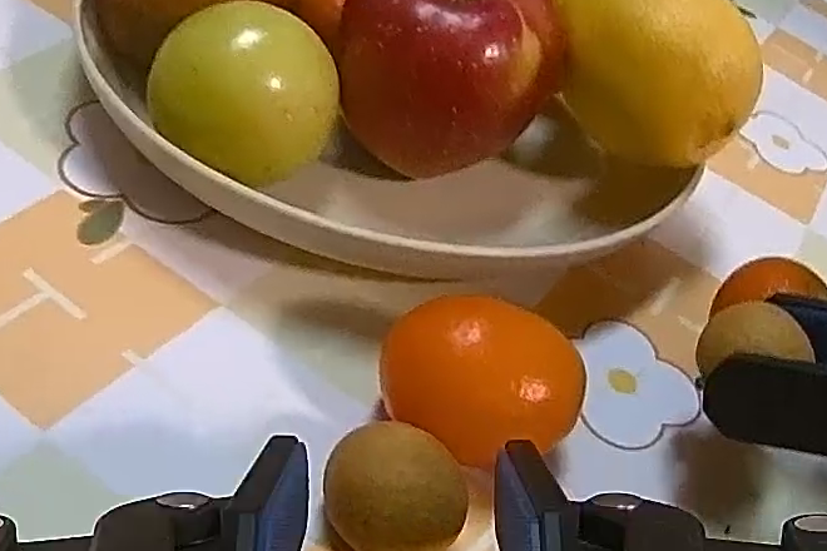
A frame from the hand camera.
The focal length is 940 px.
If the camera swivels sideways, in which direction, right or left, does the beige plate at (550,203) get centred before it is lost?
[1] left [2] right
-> [2] right
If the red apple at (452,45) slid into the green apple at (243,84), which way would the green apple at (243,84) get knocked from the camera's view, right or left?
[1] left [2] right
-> [1] left
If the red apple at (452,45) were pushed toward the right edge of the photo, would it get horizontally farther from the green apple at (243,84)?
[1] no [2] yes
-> [2] yes
